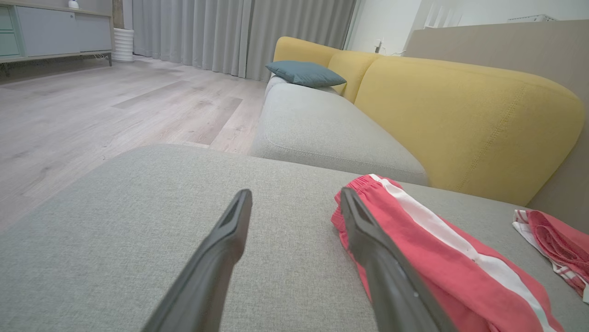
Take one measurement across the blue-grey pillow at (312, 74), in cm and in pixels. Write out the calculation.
Real size ~ 64.8 cm
Edge pixels: (266, 65), (346, 82)
Size in pixels = sqrt((346 - 266)**2 + (82 - 65)**2) = 82 px
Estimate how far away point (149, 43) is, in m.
3.188
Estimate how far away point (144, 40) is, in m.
3.168
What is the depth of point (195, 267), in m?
0.064
